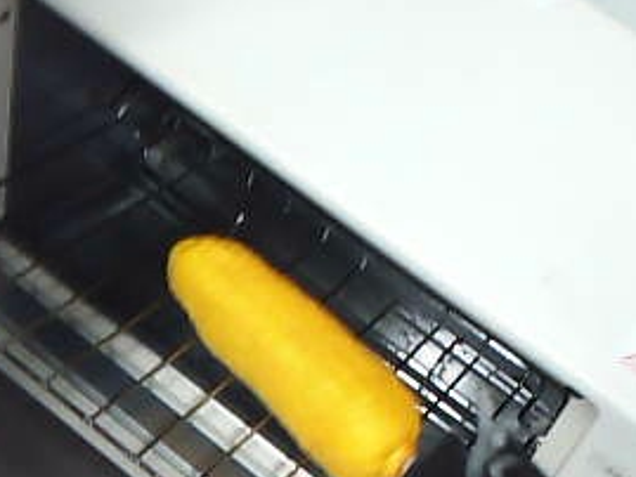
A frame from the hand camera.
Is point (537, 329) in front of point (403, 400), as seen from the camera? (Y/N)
Y
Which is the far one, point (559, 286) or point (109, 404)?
Point (109, 404) is the farther one.
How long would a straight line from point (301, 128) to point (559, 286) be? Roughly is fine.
Just about 0.10 m.
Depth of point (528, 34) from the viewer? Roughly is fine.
Estimated at 0.45 m.
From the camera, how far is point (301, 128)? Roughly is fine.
Roughly 0.37 m.
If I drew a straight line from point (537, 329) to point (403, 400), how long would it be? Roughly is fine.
roughly 0.09 m
